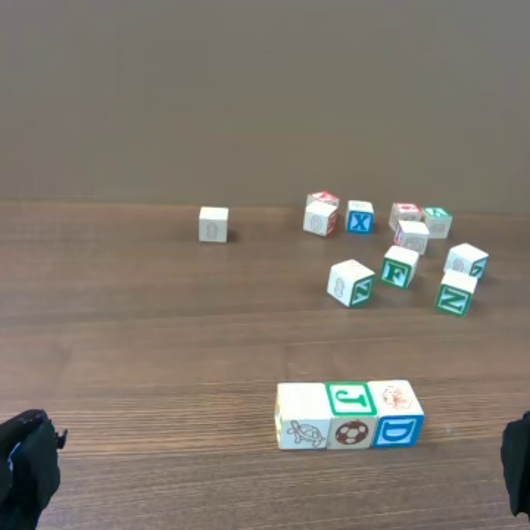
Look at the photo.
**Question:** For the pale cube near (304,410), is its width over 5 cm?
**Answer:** No.

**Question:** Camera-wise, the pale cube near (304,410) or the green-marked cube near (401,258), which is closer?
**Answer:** The pale cube.

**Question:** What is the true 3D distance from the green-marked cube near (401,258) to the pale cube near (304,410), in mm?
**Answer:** I get 233 mm.

